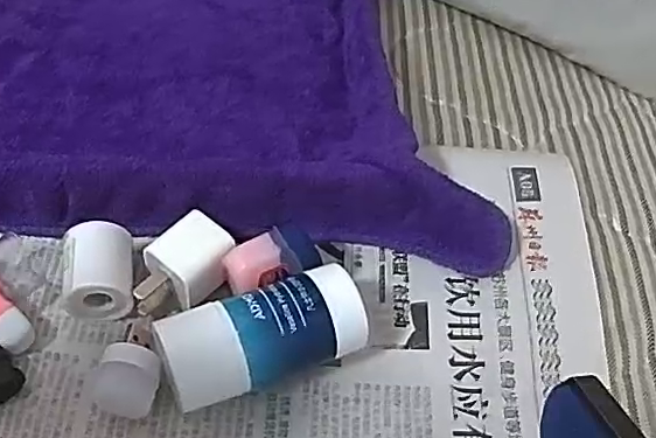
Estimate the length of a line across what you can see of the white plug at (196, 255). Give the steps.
True span ≈ 3.1 cm
Opposite edges: (165, 280), (226, 232)
Apparent span = √((226 − 165)² + (280 − 232)²) = 78 px
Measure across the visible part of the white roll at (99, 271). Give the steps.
True span ≈ 3.9 cm
Opposite edges: (99, 222), (99, 317)
Apparent span = 317 − 222 = 95 px
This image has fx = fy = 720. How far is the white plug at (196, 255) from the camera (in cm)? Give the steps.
Depth = focal length × true span / apparent span = 720 × 3.1 / 78 = 28.6 cm
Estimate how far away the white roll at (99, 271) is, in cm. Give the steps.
Depth = focal length × true span / apparent span = 720 × 3.9 / 95 = 29.6 cm
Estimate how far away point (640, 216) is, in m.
0.325
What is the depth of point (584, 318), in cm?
28.2
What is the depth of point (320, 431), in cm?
25.6
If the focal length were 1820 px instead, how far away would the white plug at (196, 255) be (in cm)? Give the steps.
Depth = focal length × true span / apparent span = 1820 × 3.1 / 78 = 72.3 cm
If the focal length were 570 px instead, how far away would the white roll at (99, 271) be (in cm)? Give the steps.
Depth = focal length × true span / apparent span = 570 × 3.9 / 95 = 23.4 cm
